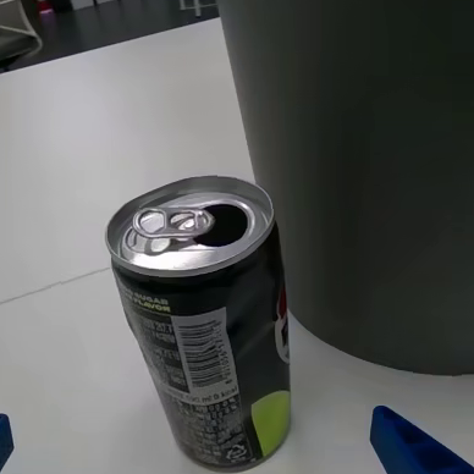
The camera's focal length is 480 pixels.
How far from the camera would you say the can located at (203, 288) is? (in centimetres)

~13.1 centimetres.

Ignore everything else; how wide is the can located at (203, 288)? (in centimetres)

~5.0 centimetres.

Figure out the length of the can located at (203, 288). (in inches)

~4.4 inches.

